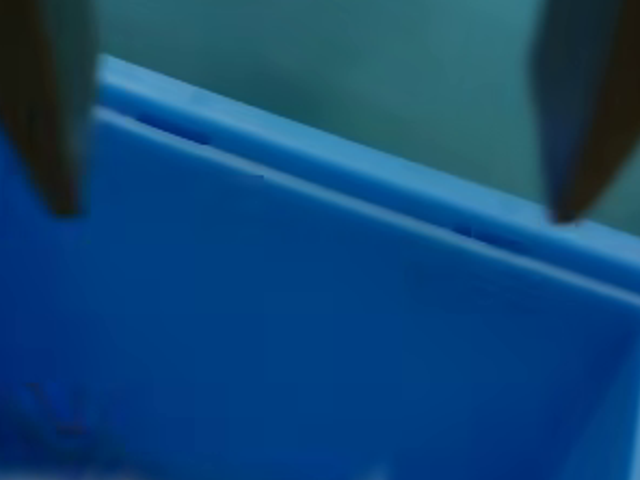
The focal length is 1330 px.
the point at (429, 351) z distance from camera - 28.3 centimetres
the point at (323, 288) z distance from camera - 27.7 centimetres
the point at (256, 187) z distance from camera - 25.9 centimetres
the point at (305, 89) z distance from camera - 44.9 centimetres
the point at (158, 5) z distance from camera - 43.4 centimetres
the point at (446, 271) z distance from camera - 26.4 centimetres
